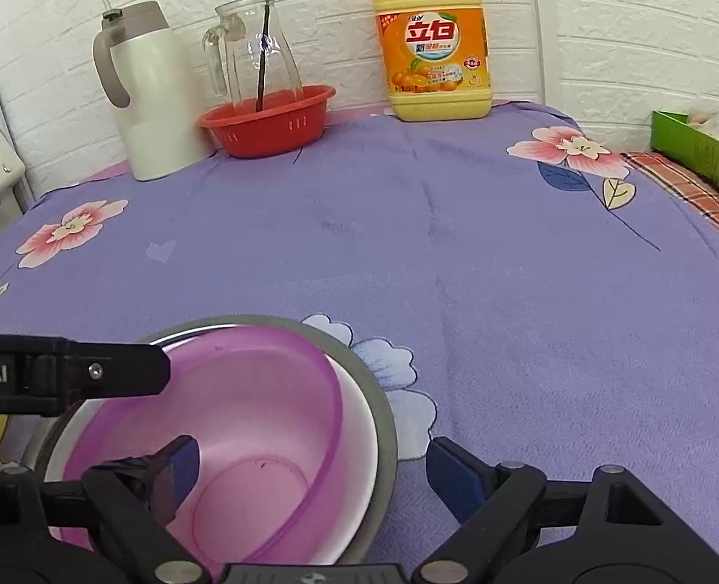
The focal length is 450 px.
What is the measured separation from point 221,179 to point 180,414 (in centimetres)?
40.5

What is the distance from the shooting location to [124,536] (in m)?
0.057

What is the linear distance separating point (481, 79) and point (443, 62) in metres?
0.055

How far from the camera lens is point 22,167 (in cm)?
66.3

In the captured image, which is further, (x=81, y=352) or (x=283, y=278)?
(x=283, y=278)

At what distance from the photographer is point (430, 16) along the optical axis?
49.9 cm

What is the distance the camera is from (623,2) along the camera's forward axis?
1.785 feet

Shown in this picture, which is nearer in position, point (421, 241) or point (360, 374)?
point (360, 374)

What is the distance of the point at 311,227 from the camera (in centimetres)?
35.4

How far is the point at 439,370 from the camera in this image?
210mm

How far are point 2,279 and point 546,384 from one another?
1.765ft

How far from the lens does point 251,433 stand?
15.6 centimetres

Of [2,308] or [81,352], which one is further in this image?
[2,308]

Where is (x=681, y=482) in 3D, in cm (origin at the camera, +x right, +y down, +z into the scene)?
(13.4, 7.2, 13.7)

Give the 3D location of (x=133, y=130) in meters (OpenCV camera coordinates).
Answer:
(-0.299, -0.228, 0.534)

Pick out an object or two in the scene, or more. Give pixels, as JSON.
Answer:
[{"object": "white brick wall", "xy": [651, 27]}]

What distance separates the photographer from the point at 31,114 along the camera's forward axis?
2.093 ft

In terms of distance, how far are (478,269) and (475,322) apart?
5.1 centimetres
